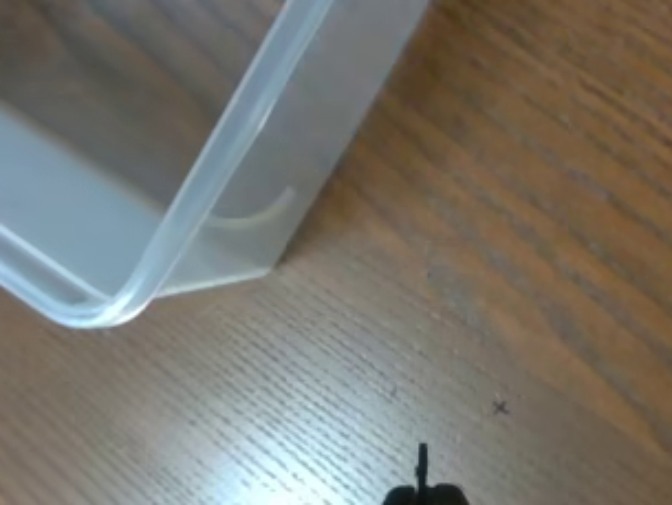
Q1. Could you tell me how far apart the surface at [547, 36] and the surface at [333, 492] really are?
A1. approximately 177 millimetres

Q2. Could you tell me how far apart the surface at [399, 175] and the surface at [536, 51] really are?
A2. approximately 63 millimetres

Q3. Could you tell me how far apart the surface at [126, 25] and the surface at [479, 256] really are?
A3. approximately 164 millimetres

